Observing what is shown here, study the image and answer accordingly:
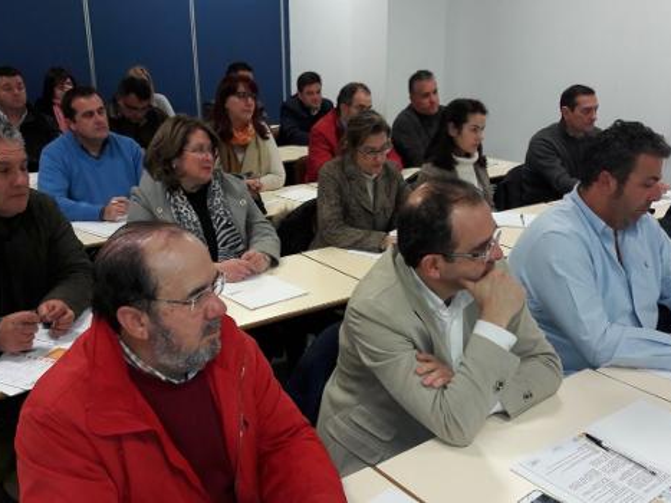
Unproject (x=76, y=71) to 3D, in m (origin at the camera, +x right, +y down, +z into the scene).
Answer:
(-2.40, -1.67, 6.52)

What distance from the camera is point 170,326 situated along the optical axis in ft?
4.34

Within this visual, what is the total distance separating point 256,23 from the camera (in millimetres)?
7408

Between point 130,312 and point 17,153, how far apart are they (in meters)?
1.24

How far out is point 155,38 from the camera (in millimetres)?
6842

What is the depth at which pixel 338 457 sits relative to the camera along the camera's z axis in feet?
5.58

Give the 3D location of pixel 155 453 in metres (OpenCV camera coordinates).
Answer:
(-0.34, 0.38, 1.31)

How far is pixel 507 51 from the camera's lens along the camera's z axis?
6.57m

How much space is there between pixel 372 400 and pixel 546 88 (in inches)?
207

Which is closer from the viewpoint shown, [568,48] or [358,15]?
[568,48]

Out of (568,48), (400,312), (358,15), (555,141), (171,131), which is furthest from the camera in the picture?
(358,15)

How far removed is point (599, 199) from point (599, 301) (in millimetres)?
338

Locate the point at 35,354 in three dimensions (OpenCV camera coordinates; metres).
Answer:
(-0.89, 0.30, 2.09)

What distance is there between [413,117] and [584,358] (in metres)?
3.81

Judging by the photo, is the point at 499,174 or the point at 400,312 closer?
the point at 400,312

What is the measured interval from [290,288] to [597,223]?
1.16 m

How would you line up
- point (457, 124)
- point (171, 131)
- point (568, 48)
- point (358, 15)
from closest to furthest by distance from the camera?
1. point (171, 131)
2. point (457, 124)
3. point (568, 48)
4. point (358, 15)

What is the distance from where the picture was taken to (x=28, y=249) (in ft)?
7.69

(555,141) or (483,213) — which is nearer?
(483,213)

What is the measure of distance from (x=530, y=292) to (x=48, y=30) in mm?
5651

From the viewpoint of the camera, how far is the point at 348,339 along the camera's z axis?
1.70m

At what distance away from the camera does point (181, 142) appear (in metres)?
2.90

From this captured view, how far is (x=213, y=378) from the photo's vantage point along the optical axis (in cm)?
142
